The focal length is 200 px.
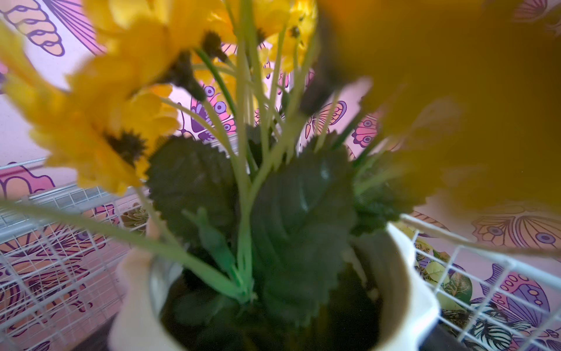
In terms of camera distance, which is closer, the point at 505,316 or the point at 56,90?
the point at 56,90

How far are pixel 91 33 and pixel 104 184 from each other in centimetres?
32.1

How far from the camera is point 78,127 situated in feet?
0.185

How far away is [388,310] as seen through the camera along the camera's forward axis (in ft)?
0.215

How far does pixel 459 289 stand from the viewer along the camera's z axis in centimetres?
31.1

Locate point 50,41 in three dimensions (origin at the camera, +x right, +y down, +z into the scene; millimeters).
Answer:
(-267, -147, 236)

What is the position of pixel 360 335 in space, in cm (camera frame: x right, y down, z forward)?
(3.0, 5.2, 6.7)

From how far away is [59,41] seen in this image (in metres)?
0.241

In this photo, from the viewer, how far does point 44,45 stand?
9.19 inches

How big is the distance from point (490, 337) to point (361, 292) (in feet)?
1.371

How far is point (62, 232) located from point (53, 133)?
1.054 feet

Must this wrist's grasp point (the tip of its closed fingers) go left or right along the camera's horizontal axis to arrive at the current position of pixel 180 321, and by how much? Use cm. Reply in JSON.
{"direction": "left", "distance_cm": 3.1}

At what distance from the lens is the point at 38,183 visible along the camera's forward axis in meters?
0.253

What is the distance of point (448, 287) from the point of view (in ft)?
1.042

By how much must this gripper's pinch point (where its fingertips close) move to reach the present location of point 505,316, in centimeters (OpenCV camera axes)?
(35.9, 15.7, 20.7)

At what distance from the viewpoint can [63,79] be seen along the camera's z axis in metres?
0.250

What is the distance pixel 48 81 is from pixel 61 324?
31.8cm

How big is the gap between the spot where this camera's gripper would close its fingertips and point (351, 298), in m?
0.038

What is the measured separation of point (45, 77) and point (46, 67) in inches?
0.44

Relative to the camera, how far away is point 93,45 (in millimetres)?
265

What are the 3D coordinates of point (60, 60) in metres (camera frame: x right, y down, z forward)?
(-0.265, -0.131, 0.245)

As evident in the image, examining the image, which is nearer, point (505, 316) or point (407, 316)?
point (407, 316)

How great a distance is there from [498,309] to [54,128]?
1.746 feet

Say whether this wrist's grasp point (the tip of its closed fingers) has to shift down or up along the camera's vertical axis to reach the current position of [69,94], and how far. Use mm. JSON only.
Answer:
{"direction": "up", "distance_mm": 71}

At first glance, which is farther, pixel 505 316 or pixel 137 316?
pixel 505 316
